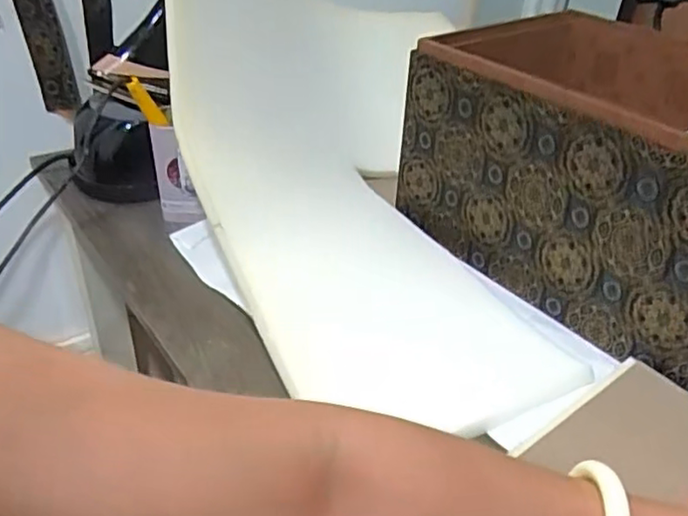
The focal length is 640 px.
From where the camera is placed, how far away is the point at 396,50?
3.684ft

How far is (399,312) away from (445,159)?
23.6 cm

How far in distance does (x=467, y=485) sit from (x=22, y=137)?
733mm

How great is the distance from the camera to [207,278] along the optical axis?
65.3 cm

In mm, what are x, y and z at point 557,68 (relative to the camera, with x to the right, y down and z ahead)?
(243, -216, 737)

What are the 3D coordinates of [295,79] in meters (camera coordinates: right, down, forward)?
(-0.102, -0.372, 1.356)

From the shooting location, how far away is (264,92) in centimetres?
139.1

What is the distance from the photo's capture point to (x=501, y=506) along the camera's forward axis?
12.65 inches

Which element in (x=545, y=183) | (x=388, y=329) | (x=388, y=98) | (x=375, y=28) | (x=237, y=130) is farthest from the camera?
(x=237, y=130)

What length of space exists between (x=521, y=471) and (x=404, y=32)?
87.4cm

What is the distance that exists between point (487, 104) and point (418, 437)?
0.37 m

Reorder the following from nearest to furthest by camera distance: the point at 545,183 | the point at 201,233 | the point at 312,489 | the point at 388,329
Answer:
1. the point at 312,489
2. the point at 545,183
3. the point at 201,233
4. the point at 388,329

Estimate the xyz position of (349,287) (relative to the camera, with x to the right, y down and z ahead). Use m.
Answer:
(0.008, 0.042, 0.911)

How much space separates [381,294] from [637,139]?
16.09 inches

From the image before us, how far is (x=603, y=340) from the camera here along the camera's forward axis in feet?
1.92

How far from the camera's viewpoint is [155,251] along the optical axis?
0.69 meters

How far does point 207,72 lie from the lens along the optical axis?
1.33m

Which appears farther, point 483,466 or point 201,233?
point 201,233

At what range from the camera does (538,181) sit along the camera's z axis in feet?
1.92

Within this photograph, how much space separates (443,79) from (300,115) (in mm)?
848

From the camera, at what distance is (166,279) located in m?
0.64

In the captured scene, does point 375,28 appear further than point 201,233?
Yes

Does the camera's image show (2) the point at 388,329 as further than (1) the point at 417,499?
Yes
